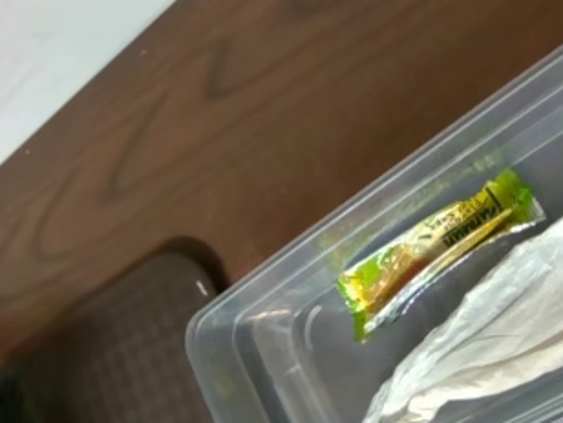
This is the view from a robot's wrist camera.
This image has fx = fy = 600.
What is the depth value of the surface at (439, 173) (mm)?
Around 313 millimeters.
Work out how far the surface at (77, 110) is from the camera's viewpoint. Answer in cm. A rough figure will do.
About 56 centimeters.
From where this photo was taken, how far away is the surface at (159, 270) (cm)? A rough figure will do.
I'd say 48 centimeters.
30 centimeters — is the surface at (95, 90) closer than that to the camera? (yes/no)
no
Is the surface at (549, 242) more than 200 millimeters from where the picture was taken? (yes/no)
yes
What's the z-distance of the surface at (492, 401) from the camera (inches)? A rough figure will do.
Its depth is about 13 inches.
